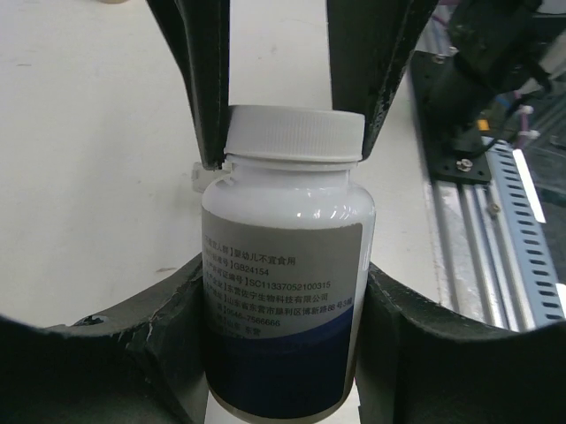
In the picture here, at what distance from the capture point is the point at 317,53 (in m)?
0.42

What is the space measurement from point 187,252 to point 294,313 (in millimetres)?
212

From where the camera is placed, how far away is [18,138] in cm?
30.4

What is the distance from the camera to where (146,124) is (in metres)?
0.33

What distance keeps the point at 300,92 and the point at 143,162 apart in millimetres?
187

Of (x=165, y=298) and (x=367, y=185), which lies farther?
(x=367, y=185)

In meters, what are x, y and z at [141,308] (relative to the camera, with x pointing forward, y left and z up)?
(0.083, 0.034, -0.023)

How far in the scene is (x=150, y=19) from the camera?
0.40 meters

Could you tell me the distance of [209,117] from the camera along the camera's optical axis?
0.09m

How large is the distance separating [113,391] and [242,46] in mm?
418

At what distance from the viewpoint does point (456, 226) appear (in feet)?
1.12

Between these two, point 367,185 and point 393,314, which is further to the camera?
point 367,185

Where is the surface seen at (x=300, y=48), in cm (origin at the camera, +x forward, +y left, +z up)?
(42.3, -2.1, 20.6)

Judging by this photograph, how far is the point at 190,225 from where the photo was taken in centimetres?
29.3

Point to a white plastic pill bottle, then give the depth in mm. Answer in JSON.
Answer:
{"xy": [287, 291], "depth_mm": 84}

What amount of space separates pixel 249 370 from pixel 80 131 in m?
0.31

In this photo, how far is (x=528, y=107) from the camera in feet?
1.41

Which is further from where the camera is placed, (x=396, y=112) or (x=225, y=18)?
(x=396, y=112)
